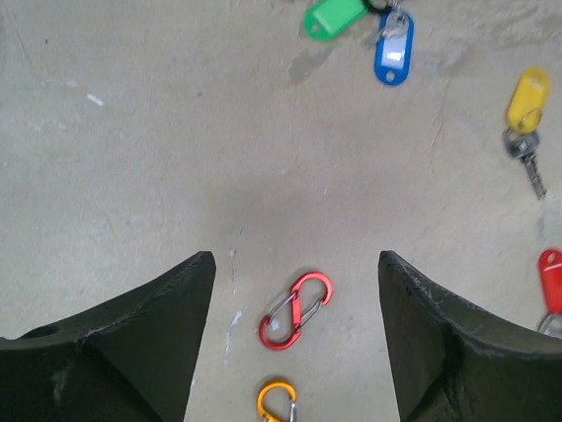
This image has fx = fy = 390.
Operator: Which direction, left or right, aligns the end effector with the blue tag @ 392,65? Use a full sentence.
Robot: The side of the gripper that the blue tag @ 392,65 is on is the right.
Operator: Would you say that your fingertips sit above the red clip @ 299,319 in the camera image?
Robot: Yes.
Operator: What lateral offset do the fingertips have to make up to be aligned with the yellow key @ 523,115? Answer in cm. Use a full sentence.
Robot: Compared with the fingertips, the yellow key @ 523,115 sits off to the side by 14.6cm to the right.
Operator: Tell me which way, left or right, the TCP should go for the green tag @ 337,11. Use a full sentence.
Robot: Compared with the jaws, the green tag @ 337,11 is off to the right.
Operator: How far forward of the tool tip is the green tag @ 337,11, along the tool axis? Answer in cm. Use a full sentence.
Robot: The forward distance from the fingertips along the gripper's pointing direction to the green tag @ 337,11 is 15.4cm.
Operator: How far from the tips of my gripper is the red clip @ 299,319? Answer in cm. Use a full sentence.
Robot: The red clip @ 299,319 is located 8.7cm from the end effector's fingertips.
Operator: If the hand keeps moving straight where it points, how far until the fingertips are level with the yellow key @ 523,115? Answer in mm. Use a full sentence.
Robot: Measured along the approach axis, the fingertips are short of the yellow key @ 523,115 by 126mm.
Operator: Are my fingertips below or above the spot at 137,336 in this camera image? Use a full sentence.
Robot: The fingertips appear above the spot at 137,336 in the camera image.
